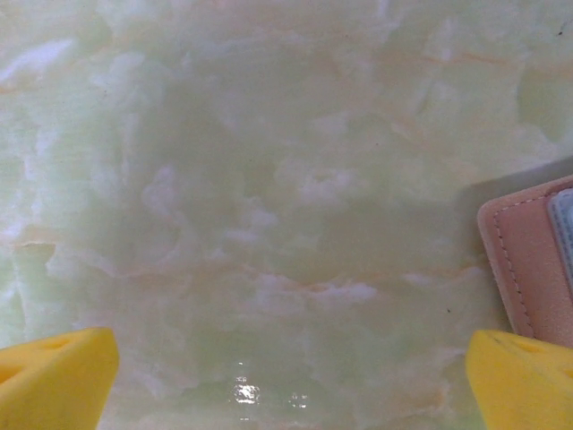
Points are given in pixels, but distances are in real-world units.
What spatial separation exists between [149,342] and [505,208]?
4.41 inches

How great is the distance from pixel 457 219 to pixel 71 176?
0.119 meters

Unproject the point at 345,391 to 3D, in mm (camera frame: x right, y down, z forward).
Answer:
(17, 51, 102)

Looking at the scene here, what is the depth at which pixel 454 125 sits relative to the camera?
0.318 ft

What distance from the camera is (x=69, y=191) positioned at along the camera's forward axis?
113 mm

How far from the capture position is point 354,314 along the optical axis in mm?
101

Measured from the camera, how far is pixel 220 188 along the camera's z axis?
0.106 meters

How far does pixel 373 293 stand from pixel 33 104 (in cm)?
12.4

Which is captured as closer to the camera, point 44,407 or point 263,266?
point 44,407

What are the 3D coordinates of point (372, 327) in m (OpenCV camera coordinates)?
(0.025, 0.032, 0.100)

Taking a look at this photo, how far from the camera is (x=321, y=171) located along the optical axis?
0.102m

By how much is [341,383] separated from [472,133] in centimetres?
8.0

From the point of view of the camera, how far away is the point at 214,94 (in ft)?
0.349

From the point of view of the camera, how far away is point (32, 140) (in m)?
0.115

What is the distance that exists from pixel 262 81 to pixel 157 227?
0.055 meters

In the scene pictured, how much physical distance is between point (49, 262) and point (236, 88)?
0.083m

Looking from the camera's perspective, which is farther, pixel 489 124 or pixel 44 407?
pixel 489 124

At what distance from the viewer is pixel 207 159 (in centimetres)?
10.7

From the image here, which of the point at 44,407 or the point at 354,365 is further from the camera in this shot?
the point at 354,365

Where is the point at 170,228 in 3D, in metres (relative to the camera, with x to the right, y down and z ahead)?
(-0.036, 0.004, 0.109)

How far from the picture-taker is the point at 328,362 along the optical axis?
0.102 metres
